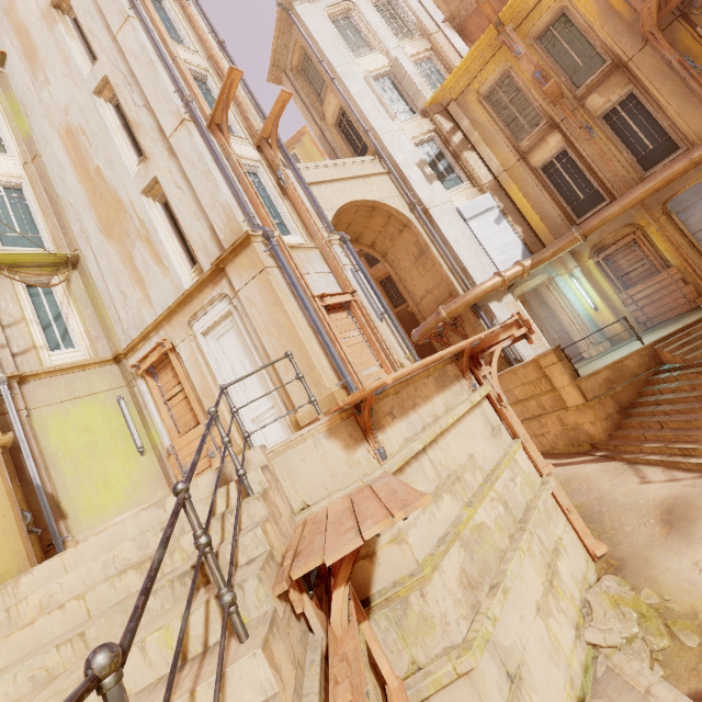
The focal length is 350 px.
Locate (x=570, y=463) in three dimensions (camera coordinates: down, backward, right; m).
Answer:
(3.46, -10.80, 6.77)

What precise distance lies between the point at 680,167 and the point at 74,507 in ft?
60.6

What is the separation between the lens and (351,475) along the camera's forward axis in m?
4.55

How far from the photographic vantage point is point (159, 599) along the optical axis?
273 centimetres

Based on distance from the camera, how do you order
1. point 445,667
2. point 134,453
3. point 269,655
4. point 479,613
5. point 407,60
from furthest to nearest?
point 407,60 → point 134,453 → point 479,613 → point 445,667 → point 269,655

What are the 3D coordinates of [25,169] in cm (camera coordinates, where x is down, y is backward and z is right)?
(-599, -1159, -1074)

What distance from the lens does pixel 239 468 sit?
11.8ft

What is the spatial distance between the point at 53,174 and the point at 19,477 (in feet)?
31.9

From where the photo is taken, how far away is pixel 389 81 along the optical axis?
15.8 meters

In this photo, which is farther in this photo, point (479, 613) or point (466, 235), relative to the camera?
point (466, 235)

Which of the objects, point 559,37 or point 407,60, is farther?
point 407,60

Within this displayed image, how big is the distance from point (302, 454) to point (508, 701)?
3.74m

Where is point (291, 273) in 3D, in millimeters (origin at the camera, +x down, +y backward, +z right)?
(-1757, -7977, -1359)

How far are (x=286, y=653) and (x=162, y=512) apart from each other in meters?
2.70

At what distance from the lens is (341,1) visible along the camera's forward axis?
16.2 metres

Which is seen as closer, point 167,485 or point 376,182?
point 167,485

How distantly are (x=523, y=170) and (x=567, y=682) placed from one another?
1518 centimetres

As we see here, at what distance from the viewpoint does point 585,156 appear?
12.5 meters

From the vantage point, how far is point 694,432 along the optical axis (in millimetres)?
7926

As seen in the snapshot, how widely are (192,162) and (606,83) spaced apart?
539 inches

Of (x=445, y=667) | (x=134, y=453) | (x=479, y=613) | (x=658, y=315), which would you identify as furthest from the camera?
(x=658, y=315)

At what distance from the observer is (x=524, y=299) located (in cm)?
1567

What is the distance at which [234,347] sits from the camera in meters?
8.85
